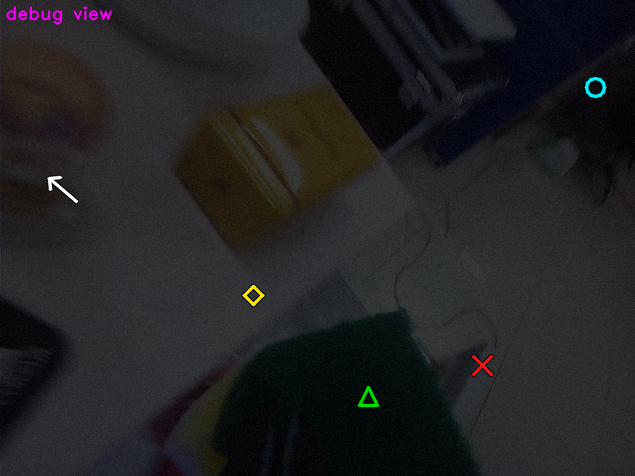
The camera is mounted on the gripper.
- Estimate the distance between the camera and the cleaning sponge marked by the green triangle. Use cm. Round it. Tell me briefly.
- Maybe 11 centimeters.
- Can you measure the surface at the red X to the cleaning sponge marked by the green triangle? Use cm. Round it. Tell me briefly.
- Close to 41 centimeters.
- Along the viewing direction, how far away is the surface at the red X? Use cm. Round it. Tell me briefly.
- 47 centimeters.
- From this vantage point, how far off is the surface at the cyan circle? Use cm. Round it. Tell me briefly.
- Depth: 335 centimeters.
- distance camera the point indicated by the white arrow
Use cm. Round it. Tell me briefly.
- About 21 centimeters from the camera.
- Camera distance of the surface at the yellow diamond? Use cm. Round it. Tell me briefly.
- Estimated at 30 centimeters.
